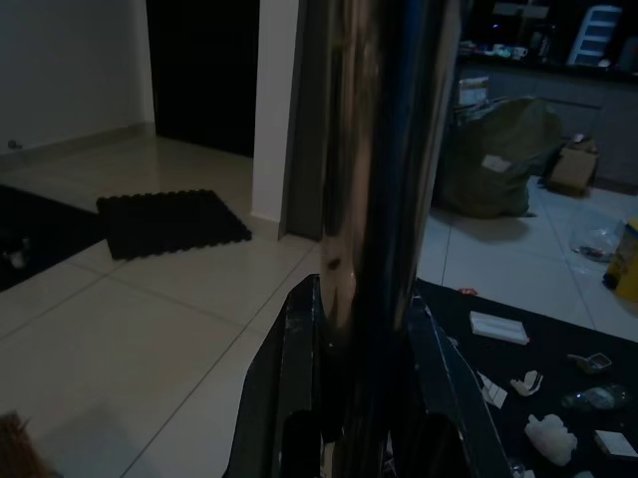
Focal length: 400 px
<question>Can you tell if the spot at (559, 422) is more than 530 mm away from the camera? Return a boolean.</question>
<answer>True</answer>
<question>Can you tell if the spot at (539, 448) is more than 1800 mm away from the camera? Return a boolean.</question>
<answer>False</answer>
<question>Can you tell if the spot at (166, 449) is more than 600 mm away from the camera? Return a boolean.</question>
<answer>True</answer>
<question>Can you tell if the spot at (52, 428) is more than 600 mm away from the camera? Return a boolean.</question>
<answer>True</answer>
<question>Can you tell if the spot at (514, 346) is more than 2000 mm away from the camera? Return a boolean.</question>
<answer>False</answer>
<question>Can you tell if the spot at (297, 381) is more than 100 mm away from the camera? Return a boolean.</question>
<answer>False</answer>
